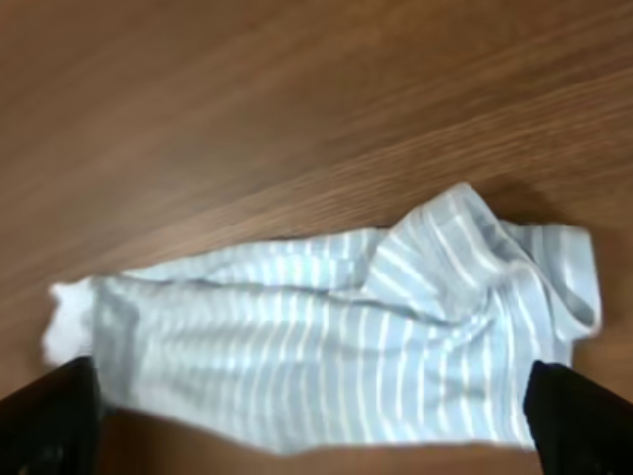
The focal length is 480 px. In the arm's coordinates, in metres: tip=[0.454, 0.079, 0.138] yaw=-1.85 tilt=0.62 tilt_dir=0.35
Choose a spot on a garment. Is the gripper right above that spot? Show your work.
Garment: pixel (360, 336)
Going straight down, the gripper lands at: (439, 301)
Gap right in the picture ≈ -0.038 m
Gap up in the picture ≈ -0.019 m
Picture right, in the arm's axes = (cos(yaw), sin(yaw)) = (cos(-1.85), sin(-1.85)) = (-0.276, -0.961)
Picture up, in the arm's axes = (-sin(yaw), cos(yaw)) = (0.961, -0.276)
Move = gap right · picture right + gap up · picture up = -0.038 · (-0.276, -0.961) + (-0.019) · (0.961, -0.276) = (-0.008, 0.042) m
Target = tip + move = (0.454, 0.079) + (-0.008, 0.042) = (0.446, 0.121) m
Length of the move = √((-0.008)² + 0.042²) = 0.043 m
Lined up (within 0.02 m)? 0.043 ≥ 0.02, so no
